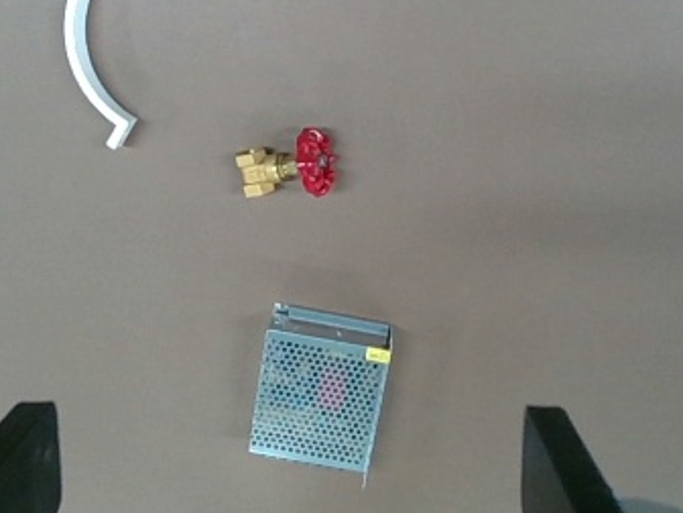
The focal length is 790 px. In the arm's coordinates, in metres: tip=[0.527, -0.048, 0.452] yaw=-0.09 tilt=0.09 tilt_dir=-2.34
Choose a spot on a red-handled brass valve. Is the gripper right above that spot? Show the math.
Red-handled brass valve: pixel (263, 167)
Spot straight below the gripper: (361, 137)
Error right in the picture ≈ -0.075 m
Error up in the picture ≈ -0.020 m
Picture right, in the arm's axes = (cos(yaw), sin(yaw)) = (cos(-0.09), sin(-0.09)) = (0.996, -0.090)
Picture up, in the arm's axes = (-sin(yaw), cos(yaw)) = (0.090, 0.996)
Move = error right × picture right + error up × picture up = -0.075 × (0.996, -0.090) + (-0.020) × (0.090, 0.996) = (-0.076, -0.013) m
New position = tip + move = (0.527, -0.048) + (-0.076, -0.013) = (0.451, -0.061) m
Length of the move = √((-0.076)² + (-0.013)²) = 0.077 m
Lined up (within 0.02 m)? 0.077 ≥ 0.02, so no
